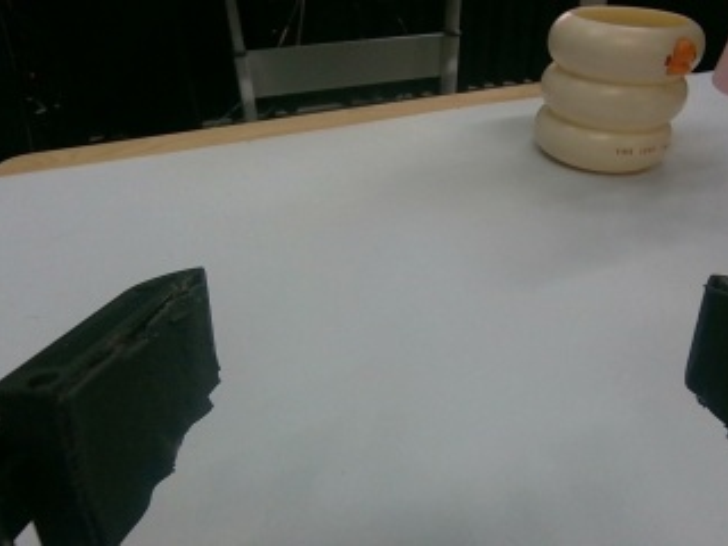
camera to pixel <164, 362> distance pls
I need it in inches. Reply in plain English.
It's about 3.0 in away.
Which one's nearer, the ringed cup located at <615, 89> or pixel <713, 135>? Reply in plain English.
Closer: the ringed cup located at <615, 89>
As seen in the photo, which lies farther from the camera: pixel <381, 385> or pixel <271, 305>? Reply in plain English.
Looks like pixel <271, 305>.
What's the depth of pixel <724, 78> in this frame, in inches? Reply in plain English.
Maybe 7.8 in.
Am I right that pixel <672, 299> is closer to the camera than pixel <381, 110>, or not? (Y/N)
Y.
What's the length of the vector from pixel <164, 362> to the ringed cup located at <615, 89>, in inches? Reply in plain English.
Roughly 13.3 in in a straight line.
